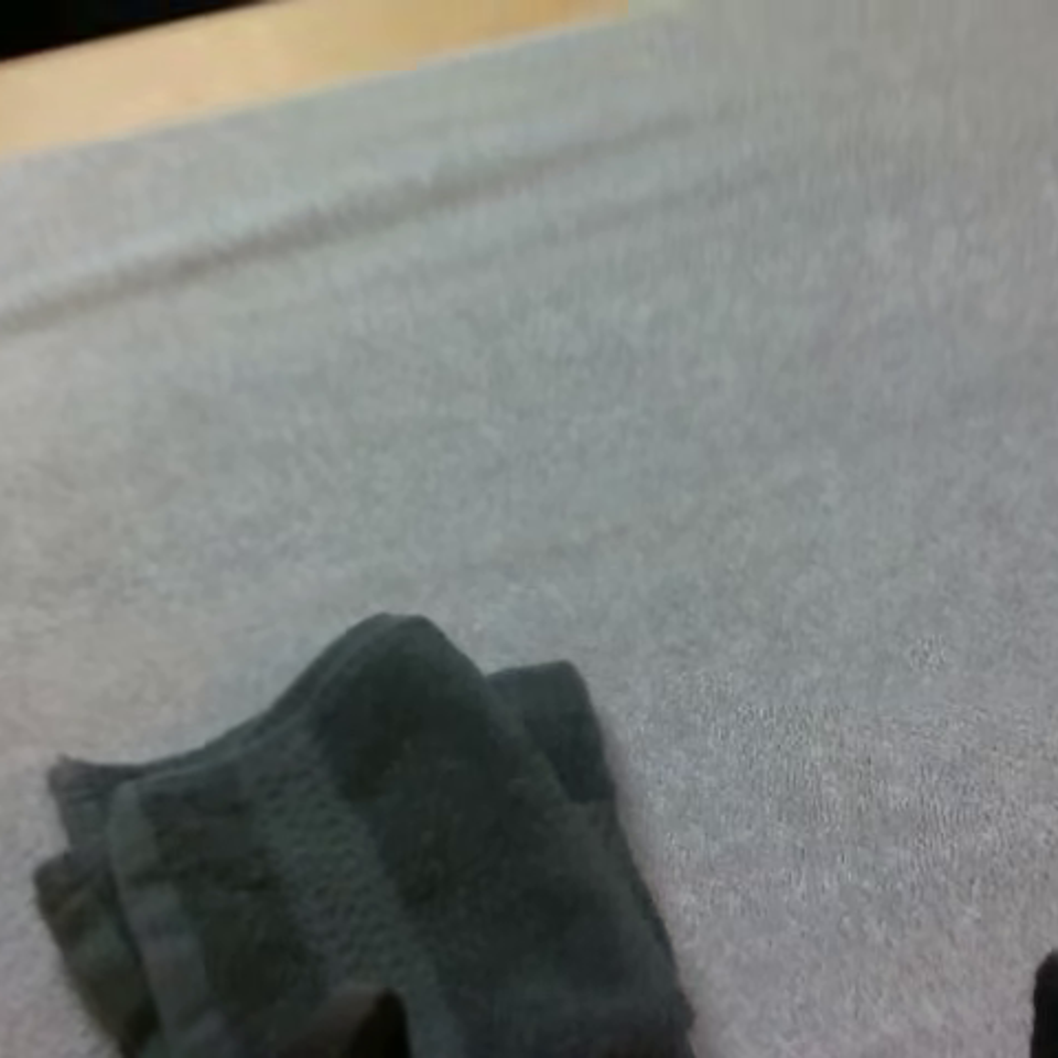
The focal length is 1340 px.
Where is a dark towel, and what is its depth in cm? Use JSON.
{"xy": [366, 871], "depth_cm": 37.9}
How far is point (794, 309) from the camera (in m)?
0.47
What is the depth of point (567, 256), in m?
0.48
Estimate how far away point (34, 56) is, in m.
0.53
